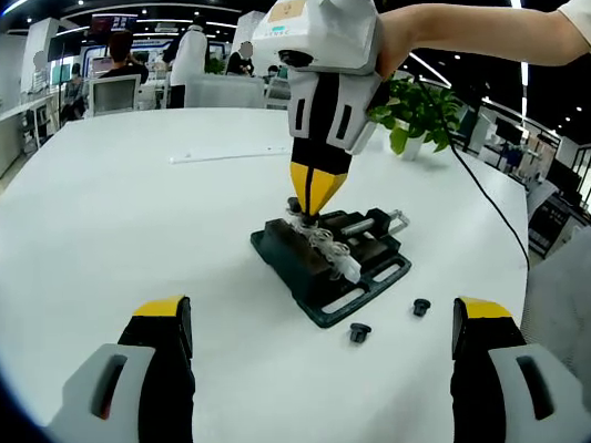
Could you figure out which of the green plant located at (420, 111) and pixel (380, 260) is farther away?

green plant located at (420, 111)

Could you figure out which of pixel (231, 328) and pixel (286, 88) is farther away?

pixel (286, 88)

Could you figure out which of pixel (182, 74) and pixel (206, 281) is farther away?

pixel (182, 74)

